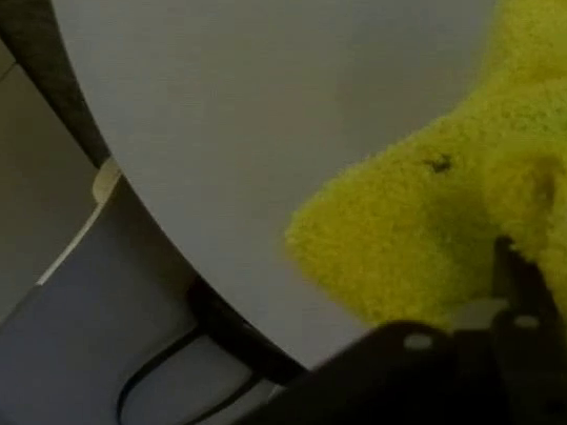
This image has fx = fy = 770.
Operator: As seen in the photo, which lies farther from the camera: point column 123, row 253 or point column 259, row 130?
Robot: Point column 123, row 253
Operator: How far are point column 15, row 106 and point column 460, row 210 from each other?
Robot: ~206 centimetres
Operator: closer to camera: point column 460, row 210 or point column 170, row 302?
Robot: Point column 460, row 210
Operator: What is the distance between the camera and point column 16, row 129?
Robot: ~207 centimetres
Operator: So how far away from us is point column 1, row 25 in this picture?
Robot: ~212 centimetres
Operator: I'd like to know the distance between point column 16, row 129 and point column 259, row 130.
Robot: ~152 centimetres
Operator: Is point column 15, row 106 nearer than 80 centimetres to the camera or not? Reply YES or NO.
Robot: NO
